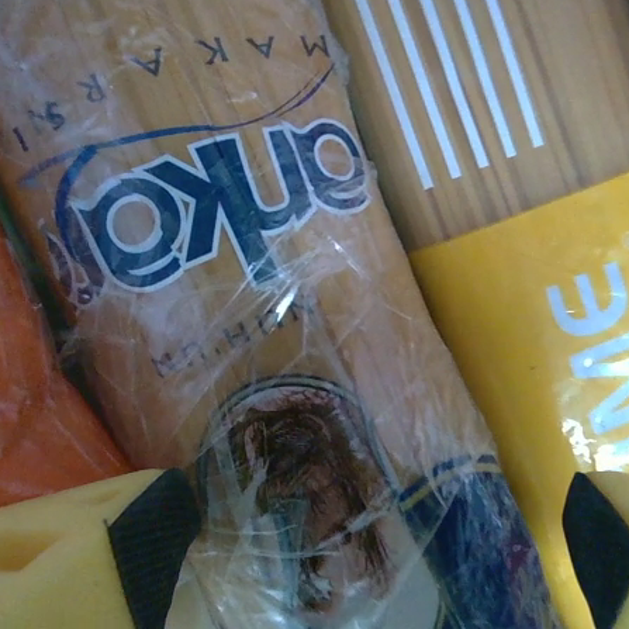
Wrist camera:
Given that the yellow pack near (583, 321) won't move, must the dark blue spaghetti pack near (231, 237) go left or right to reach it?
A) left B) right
B
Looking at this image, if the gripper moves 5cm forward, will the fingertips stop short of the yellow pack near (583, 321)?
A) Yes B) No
B
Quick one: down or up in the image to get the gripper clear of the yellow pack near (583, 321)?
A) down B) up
A
